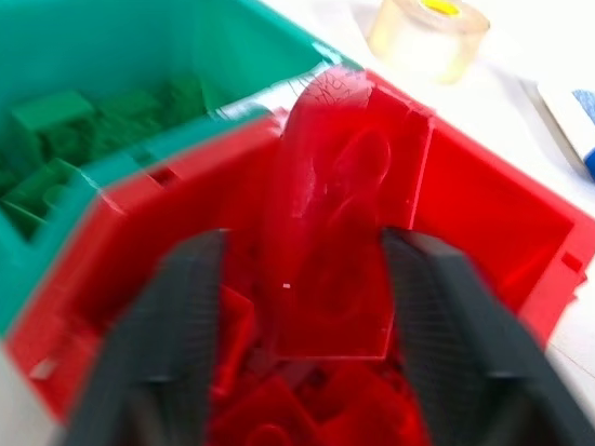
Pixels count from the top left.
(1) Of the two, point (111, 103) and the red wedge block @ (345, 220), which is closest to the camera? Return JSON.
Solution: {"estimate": "red wedge block @ (345, 220)"}
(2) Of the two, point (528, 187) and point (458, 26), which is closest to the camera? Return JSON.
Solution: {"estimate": "point (528, 187)"}
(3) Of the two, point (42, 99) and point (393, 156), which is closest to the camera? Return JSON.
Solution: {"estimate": "point (393, 156)"}
